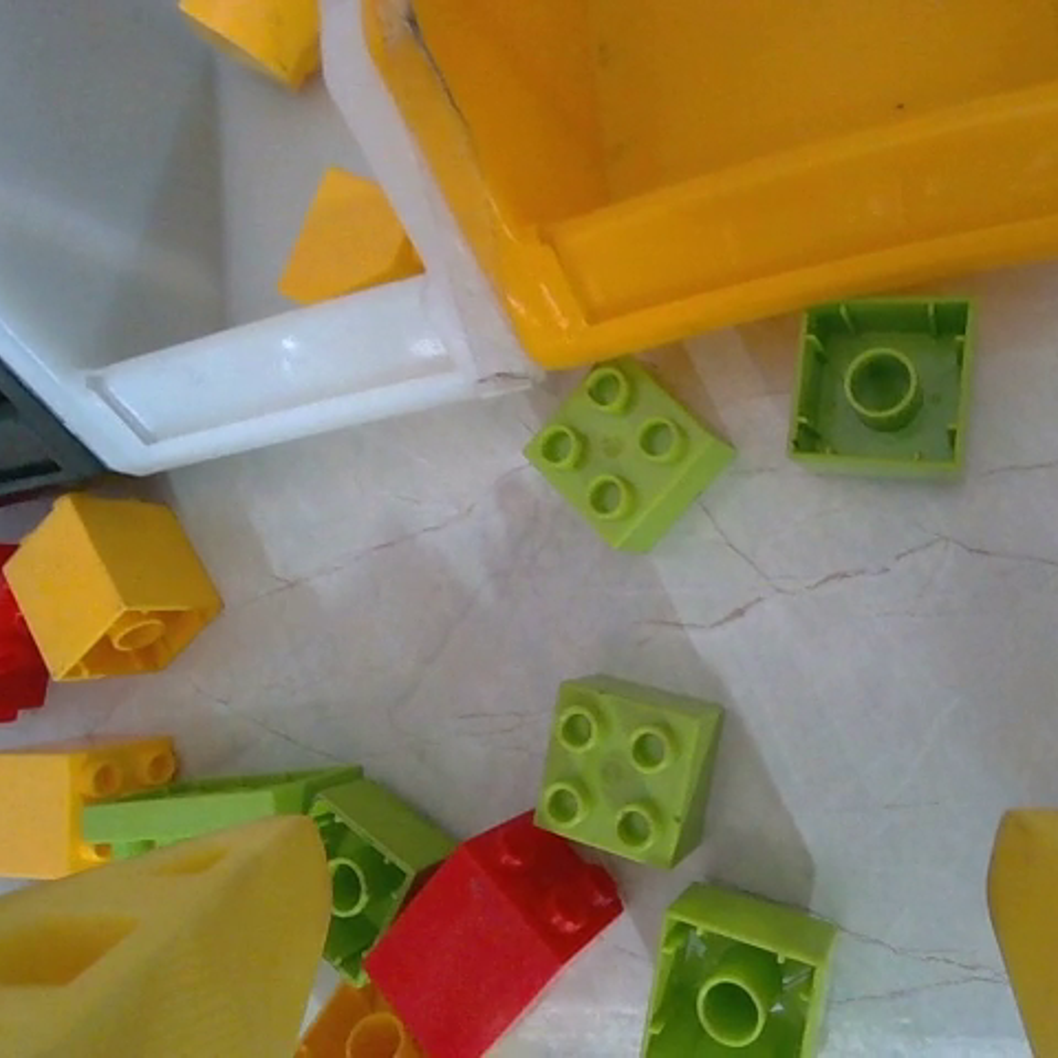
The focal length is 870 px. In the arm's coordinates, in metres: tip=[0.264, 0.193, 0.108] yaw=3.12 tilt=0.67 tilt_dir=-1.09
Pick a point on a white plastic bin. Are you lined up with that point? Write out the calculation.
White plastic bin: pixel (135, 177)
Where the gripper would land if lowered straight down: (818, 748)
Gap right in the image ≈ -0.166 m
Gap up in the image ≈ 0.144 m
Image right, in the arm's axes = (cos(yaw), sin(yaw)) = (cos(3.12), sin(3.12)) = (-1.000, 0.022)
Image up, in the arm's axes = (-sin(yaw), cos(yaw)) = (-0.022, -1.000)
Move = gap right × image right + gap up × image up = -0.166 × (-1.000, 0.022) + 0.144 × (-0.022, -1.000) = (0.163, -0.148) m
Goal = tip + move = (0.264, 0.193) + (0.163, -0.148) = (0.427, 0.045) m
Distance to move = √(0.163² + (-0.148)²) = 0.220 m
Lined up (within 0.02 m)? 0.220 ≥ 0.02, so no
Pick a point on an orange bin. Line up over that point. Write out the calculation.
Orange bin: pixel (719, 214)
Where the gripper would land if lowered straight down: (818, 748)
Gap right in the image ≈ -0.005 m
Gap up in the image ≈ 0.097 m
Image right, in the arm's axes = (cos(yaw), sin(yaw)) = (cos(3.12), sin(3.12)) = (-1.000, 0.022)
Image up, in the arm's axes = (-sin(yaw), cos(yaw)) = (-0.022, -1.000)
Move = gap right × image right + gap up × image up = -0.005 × (-1.000, 0.022) + 0.097 × (-0.022, -1.000) = (0.003, -0.097) m
Goal = tip + move = (0.264, 0.193) + (0.003, -0.097) = (0.267, 0.096) m
Distance to move = √(0.003² + (-0.097)²) = 0.097 m
Lined up to begin with (within 0.02 m)? 0.097 ≥ 0.02, so no
